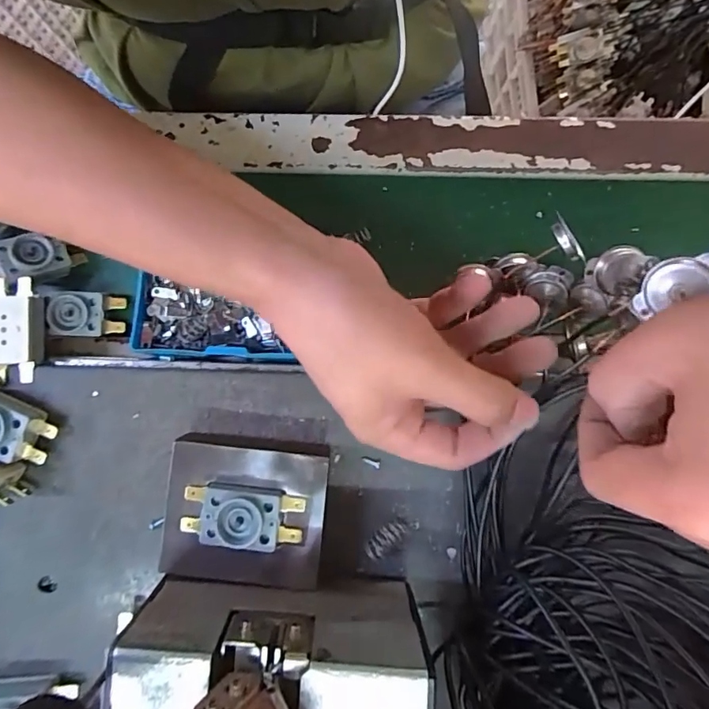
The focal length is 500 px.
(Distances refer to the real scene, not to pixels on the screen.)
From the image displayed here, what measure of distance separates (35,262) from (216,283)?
155 millimetres

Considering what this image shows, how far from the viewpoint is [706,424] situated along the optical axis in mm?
145

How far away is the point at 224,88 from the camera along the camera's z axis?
320mm

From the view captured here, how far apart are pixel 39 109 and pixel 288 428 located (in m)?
0.196

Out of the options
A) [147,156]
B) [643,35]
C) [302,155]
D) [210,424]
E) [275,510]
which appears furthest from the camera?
[643,35]

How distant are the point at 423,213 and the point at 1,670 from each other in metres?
0.352

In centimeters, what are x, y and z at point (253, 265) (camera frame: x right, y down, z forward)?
(-4.1, -3.6, 19.6)

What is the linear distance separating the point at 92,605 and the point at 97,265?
199mm

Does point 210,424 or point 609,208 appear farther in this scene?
point 609,208

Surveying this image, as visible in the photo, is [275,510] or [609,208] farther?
[609,208]

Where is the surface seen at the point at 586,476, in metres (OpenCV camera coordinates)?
(0.083, 0.043, 0.192)

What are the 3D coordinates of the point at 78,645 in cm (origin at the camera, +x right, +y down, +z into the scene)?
(-15.0, 15.6, 28.3)

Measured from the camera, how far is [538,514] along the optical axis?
0.273m

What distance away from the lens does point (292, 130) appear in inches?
12.37

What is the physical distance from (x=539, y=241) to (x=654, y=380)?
177 millimetres

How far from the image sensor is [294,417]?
286 millimetres

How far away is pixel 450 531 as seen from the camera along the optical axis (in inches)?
11.37

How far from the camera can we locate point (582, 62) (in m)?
0.580

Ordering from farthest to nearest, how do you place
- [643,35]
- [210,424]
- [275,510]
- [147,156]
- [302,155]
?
[643,35] > [302,155] > [210,424] > [275,510] > [147,156]

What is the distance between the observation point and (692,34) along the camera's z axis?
546 mm

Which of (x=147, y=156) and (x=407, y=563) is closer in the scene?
(x=147, y=156)

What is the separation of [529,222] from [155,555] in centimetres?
29.8

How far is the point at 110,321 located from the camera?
12.13 inches
